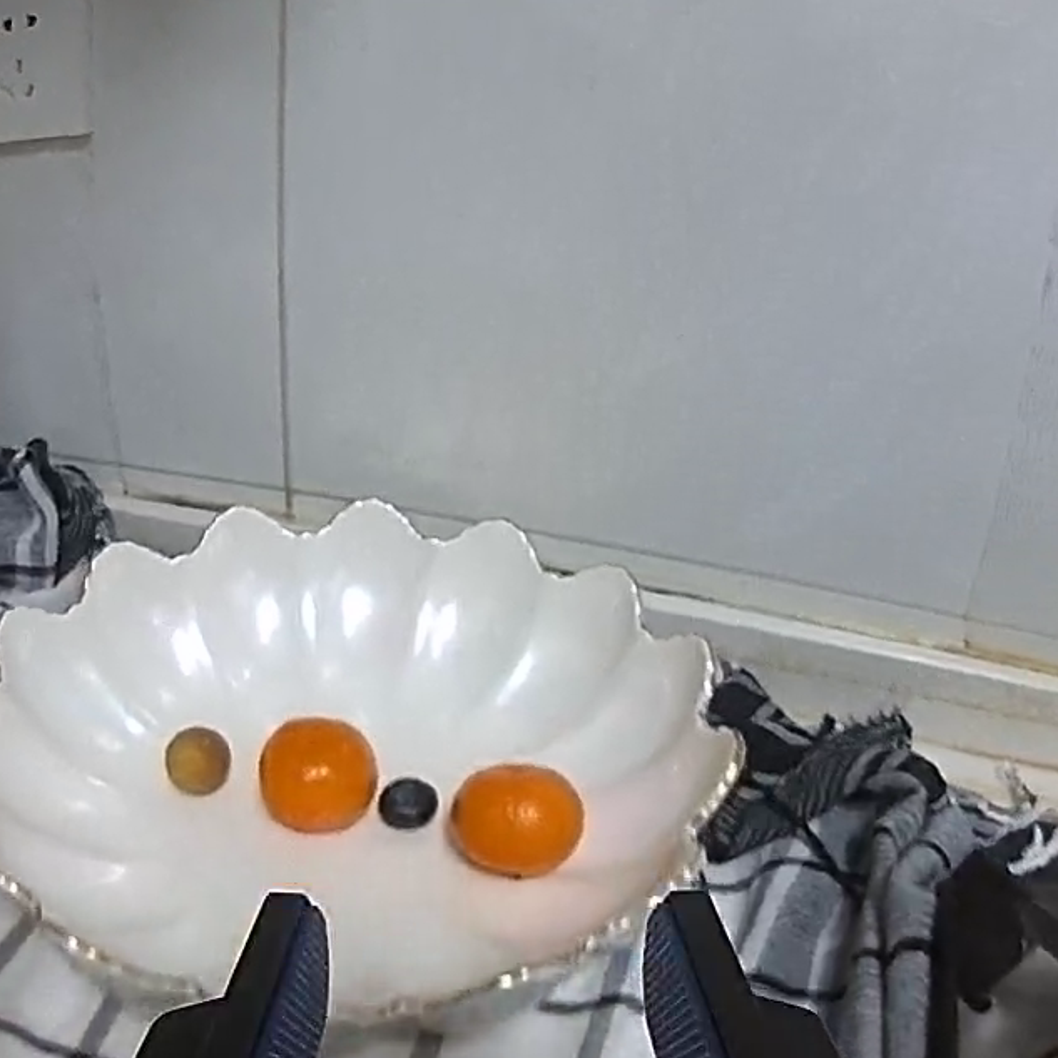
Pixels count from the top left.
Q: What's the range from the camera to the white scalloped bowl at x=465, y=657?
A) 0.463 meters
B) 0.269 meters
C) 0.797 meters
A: A) 0.463 meters
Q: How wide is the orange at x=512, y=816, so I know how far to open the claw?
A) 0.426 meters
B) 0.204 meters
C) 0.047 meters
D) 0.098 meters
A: C) 0.047 meters
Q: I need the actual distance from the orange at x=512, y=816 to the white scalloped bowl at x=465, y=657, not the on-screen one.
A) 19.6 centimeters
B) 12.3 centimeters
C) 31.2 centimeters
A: B) 12.3 centimeters
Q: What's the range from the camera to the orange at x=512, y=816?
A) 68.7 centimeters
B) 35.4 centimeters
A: B) 35.4 centimeters
